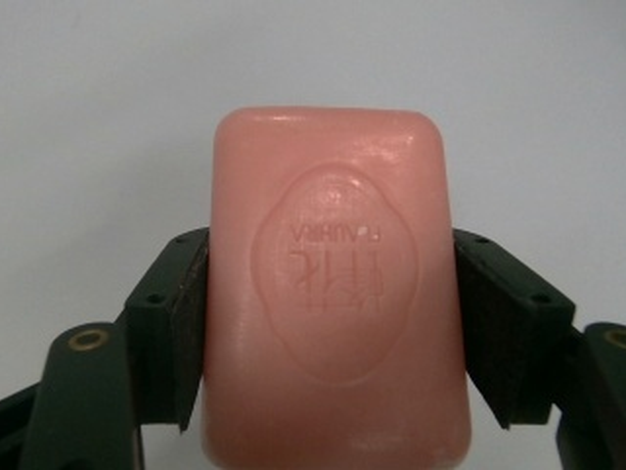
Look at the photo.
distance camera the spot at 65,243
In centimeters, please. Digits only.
14.6
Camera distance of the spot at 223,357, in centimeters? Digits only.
7.1
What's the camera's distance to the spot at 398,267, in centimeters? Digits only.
7.5
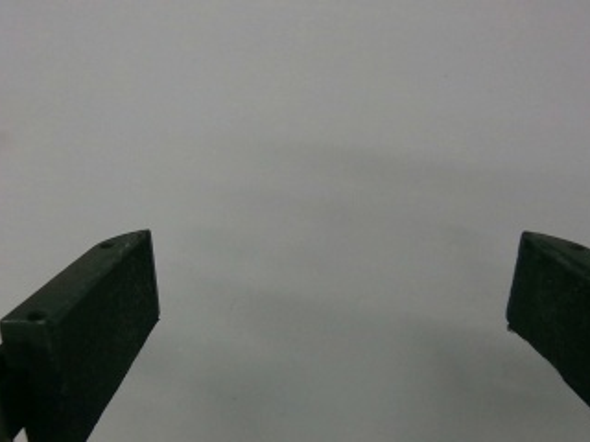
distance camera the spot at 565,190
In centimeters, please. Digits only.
14.1
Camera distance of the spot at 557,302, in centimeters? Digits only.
7.6
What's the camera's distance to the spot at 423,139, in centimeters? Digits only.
16.0
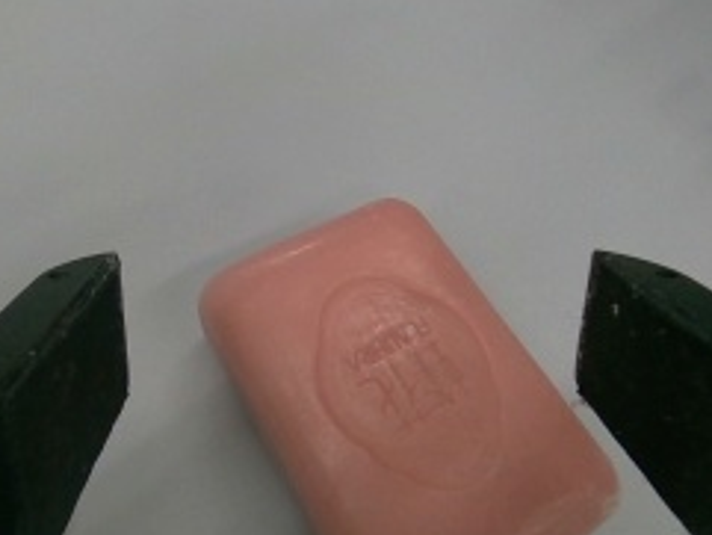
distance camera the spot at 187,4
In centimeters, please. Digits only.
19.9
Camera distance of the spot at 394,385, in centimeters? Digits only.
12.1
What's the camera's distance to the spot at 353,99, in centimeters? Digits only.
19.0
